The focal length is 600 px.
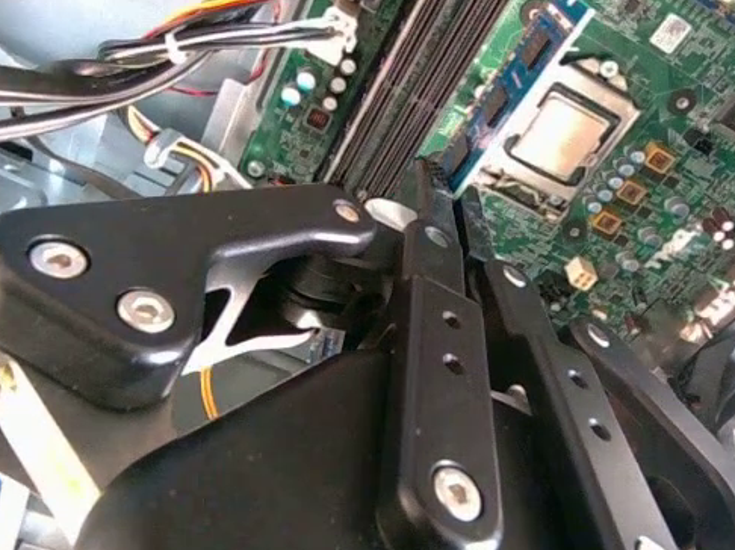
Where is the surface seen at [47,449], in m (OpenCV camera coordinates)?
(-0.038, 0.021, 0.073)

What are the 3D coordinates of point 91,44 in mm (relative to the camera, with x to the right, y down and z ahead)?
(-125, -104, 268)

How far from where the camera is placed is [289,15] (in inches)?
9.53

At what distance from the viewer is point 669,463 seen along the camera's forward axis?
0.328 ft

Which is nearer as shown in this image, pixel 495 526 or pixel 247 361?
pixel 495 526

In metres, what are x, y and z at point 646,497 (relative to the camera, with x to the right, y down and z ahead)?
(0.036, 0.029, 0.077)

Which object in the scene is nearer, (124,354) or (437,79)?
(124,354)

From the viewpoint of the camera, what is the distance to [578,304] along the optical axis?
0.31 m

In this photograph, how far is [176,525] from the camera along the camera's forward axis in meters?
0.06

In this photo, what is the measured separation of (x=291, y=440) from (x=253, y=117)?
0.745 ft

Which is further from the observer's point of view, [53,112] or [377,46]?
[377,46]

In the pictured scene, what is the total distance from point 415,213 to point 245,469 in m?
0.09

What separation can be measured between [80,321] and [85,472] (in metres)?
0.02

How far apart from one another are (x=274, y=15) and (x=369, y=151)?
0.07 meters

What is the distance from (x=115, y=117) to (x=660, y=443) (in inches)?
9.13

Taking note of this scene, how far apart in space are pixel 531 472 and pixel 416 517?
1.06 inches

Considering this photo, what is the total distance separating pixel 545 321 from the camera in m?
0.12

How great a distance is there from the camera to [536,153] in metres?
0.26

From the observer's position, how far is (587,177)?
26.3 centimetres

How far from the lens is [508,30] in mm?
233

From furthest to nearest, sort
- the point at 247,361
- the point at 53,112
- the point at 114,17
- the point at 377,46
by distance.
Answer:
the point at 247,361
the point at 114,17
the point at 377,46
the point at 53,112

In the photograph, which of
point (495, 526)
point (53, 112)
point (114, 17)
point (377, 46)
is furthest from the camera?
point (114, 17)

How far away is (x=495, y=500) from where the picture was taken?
0.224 feet
